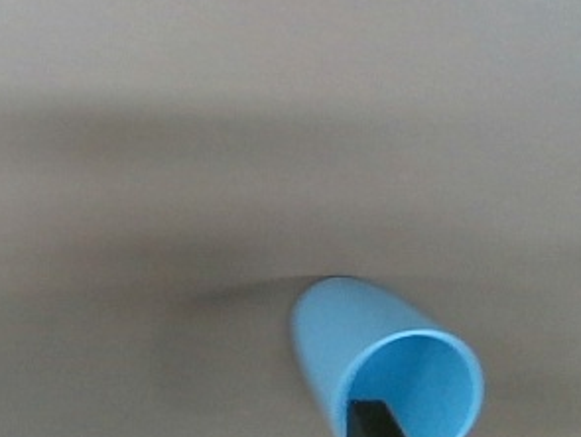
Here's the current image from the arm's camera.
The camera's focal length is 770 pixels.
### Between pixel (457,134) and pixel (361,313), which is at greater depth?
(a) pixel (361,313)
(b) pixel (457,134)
b

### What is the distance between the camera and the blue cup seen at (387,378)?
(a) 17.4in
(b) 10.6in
a

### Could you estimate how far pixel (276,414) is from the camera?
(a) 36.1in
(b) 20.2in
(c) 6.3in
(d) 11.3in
b

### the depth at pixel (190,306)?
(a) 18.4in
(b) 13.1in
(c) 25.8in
a

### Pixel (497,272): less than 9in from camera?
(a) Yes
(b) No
b

